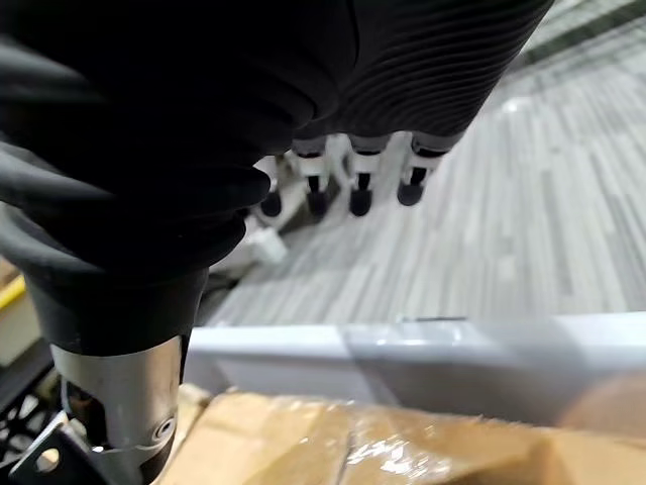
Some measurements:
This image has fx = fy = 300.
From where the picture was taken, the surface at column 554, row 241 is about 75.0 cm away.
From where the picture was taken, the surface at column 522, row 425 is about 9.4 cm away.
From where the picture was taken, the surface at column 380, row 110 is about 7.9 cm away.
From where the picture was taken, the surface at column 481, row 252 is about 83.9 cm away.
From where the picture was taken, the surface at column 364, row 101 is about 7.6 cm away.
From where the picture was taken, the surface at column 206, row 257 is about 6.4 cm away.
The estimated distance from the surface at column 443, row 386 to the surface at column 522, row 425 is 2.5 cm.
In camera coordinates, the surface at column 443, row 386 has a depth of 11.1 cm.
